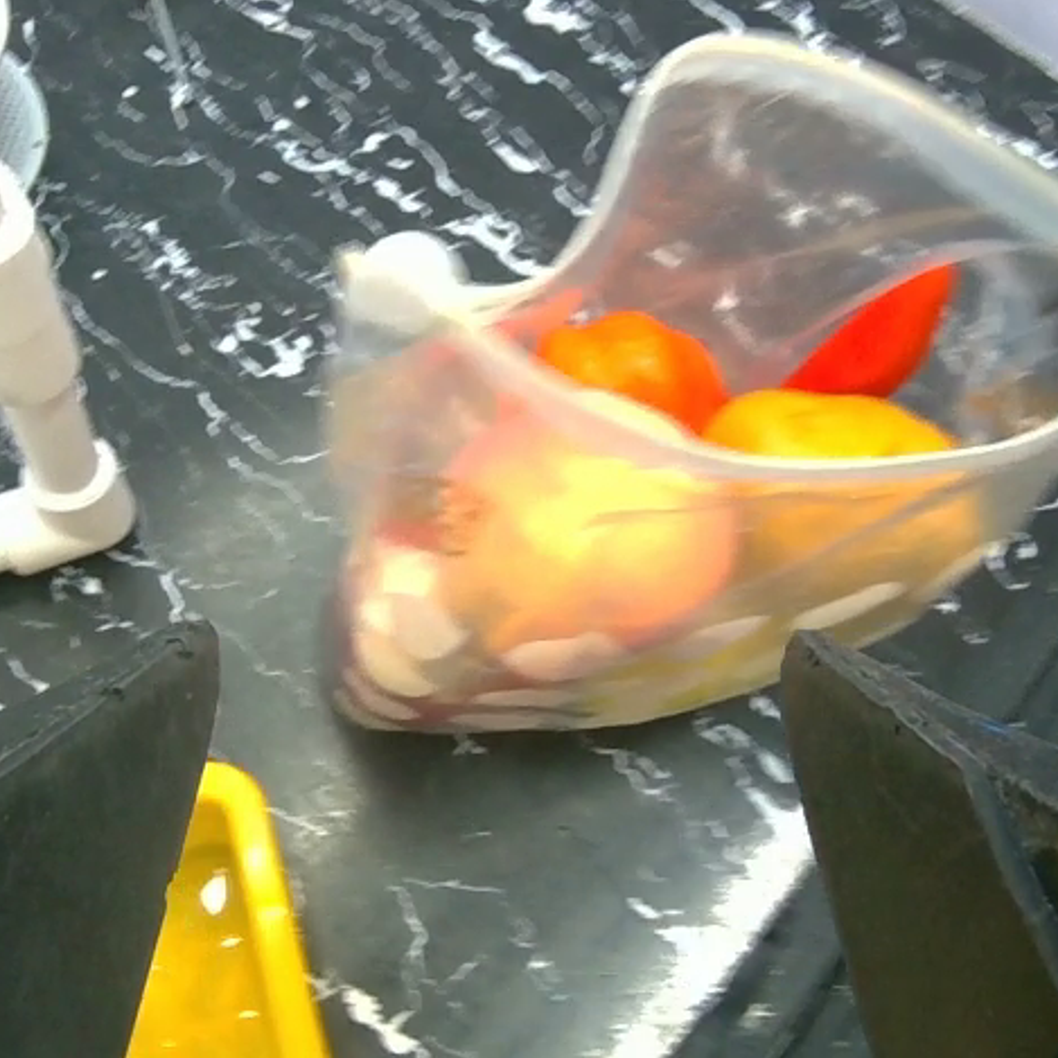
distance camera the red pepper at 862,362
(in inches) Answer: About 11.2 in from the camera.
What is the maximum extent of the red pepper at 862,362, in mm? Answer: It measures roughly 46 mm.
